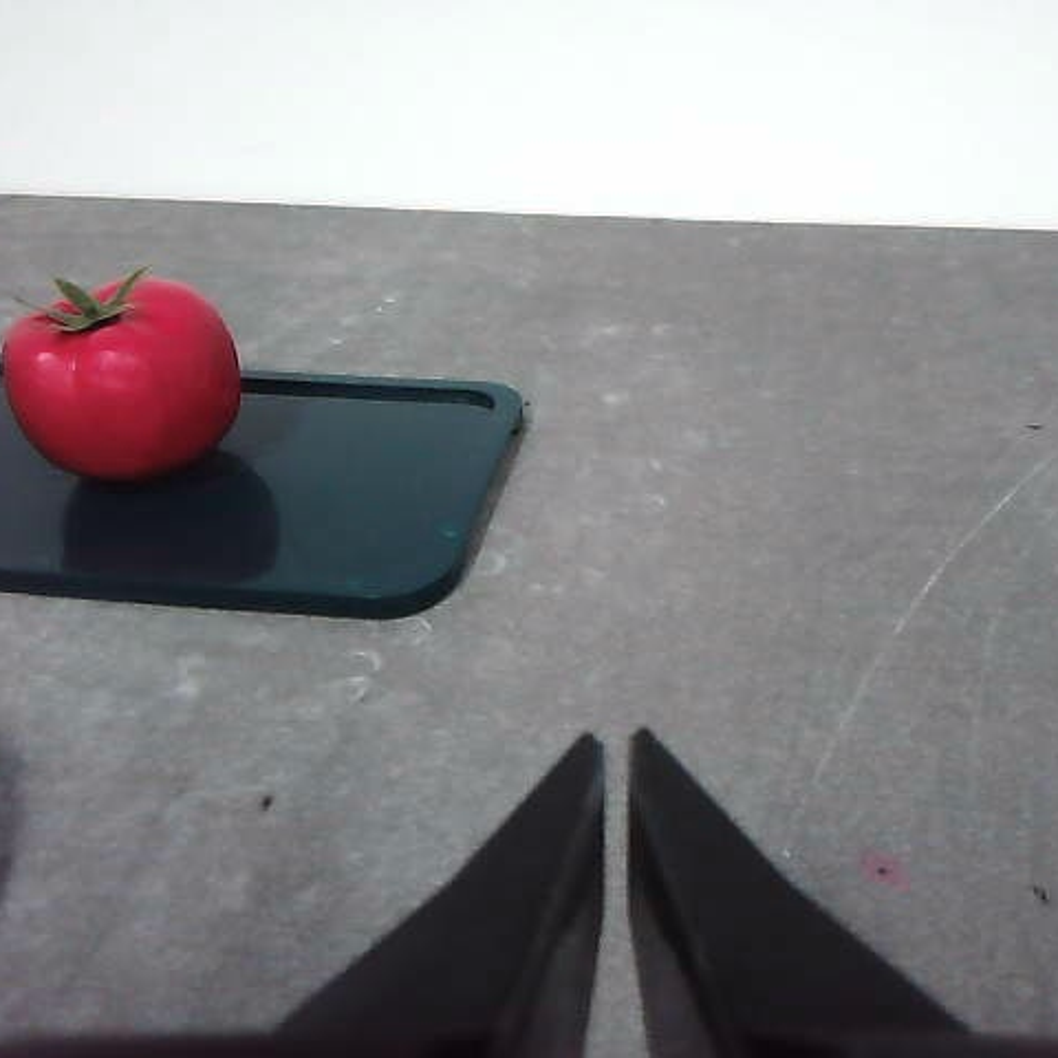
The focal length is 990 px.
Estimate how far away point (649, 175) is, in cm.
66.7
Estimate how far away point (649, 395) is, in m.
0.46
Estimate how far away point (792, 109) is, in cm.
63.6
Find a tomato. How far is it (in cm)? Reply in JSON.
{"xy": [120, 373], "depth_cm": 35.3}
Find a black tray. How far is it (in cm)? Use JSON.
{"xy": [340, 501], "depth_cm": 38.0}
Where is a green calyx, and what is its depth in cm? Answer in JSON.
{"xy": [91, 309], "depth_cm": 36.4}
